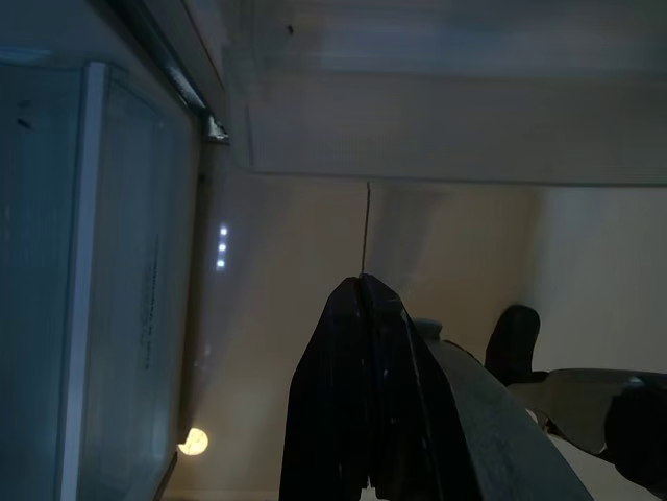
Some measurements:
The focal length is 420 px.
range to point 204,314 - 647mm
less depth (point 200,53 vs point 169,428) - point 200,53
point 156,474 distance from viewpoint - 552mm
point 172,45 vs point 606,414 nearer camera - point 172,45
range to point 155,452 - 567mm
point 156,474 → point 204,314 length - 224mm
